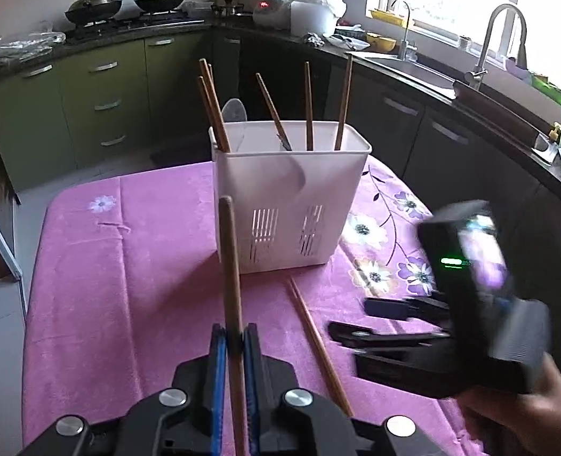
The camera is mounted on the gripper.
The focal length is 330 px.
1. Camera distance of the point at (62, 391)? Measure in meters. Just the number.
0.226
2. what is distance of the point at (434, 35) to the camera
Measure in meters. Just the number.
1.254
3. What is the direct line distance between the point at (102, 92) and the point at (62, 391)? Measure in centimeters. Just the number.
162.2
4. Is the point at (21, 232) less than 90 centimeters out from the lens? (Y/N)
N
